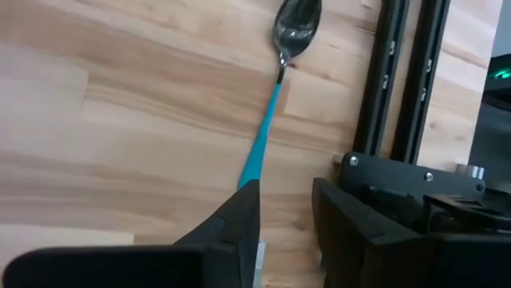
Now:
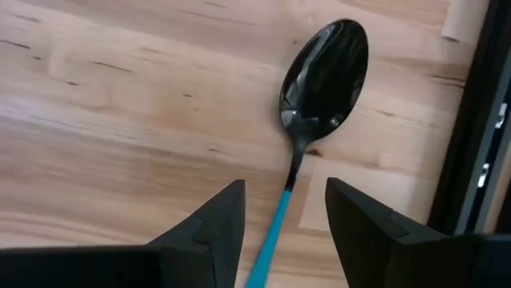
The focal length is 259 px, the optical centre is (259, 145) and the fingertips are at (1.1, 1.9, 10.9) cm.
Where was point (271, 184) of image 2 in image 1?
[266, 82]
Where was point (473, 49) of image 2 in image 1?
[378, 14]
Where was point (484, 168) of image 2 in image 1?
[385, 77]
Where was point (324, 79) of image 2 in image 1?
[304, 6]
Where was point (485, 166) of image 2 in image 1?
[385, 76]
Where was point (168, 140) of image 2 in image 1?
[206, 49]
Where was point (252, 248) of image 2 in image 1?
[255, 124]
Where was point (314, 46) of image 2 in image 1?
out of view
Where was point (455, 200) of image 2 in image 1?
[372, 99]
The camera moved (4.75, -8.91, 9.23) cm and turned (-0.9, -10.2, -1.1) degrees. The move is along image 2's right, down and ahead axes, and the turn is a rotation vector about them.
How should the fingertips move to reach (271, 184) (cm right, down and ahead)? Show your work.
Same point in image 1: (266, 82)
Lens distortion: small
With the camera's turn undone = (266, 82) rotated by (0.9, 10.2, 1.1) degrees = (314, 77)
Disparity in y = 77 - 184 = -107 px
Pixels from centre = 77 - 145 = -68 px
Depth = (focal length * move down - pixels from centre * move ahead) / disparity = (259 * (-8.91) - (-68) * 9.23) / (-107) = (-2307.69 - (-627.64)) / (-107) = -1680.05 / (-107) = 15.7 cm
Right of the camera = (x - centre x) * depth / focal length = (271 - 259) * 15.7 / 259 = 0.7 cm
Down from the camera = (y - centre y) * depth / focal length = (184 - 145) * 15.7 / 259 = 2.4 cm
Offset = (right, down, depth) - fingertips = (0.7, 2.4, 15.7) - (1.1, 1.9, 10.9) = (-0.4, 0.5, 4.8) cm
Would closing now pinch that exact spot? no
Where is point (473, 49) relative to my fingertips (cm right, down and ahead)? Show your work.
Same point in image 1: (378, 14)
Lens distortion: small
With the camera's turn undone = (378, 14) rotated by (0.9, 10.2, 1.1) degrees = (444, -3)
Disparity in y = -3 - 49 = -52 px
Pixels from centre = -3 - 145 = -148 px
Depth = (focal length * move down - pixels from centre * move ahead) / disparity = (259 * (-8.91) - (-148) * 9.23) / (-52) = (-2307.69 - (-1366.04)) / (-52) = -941.65 / (-52) = 18.1 cm
Right of the camera ≈ 15.2 cm
Down from the camera ≈ -6.8 cm
Offset = (right, down, depth) - fingertips = (15.2, -6.8, 18.1) - (1.1, 1.9, 10.9) = (14.1, -8.7, 7.2) cm
Would closing now pinch that exact spot? no
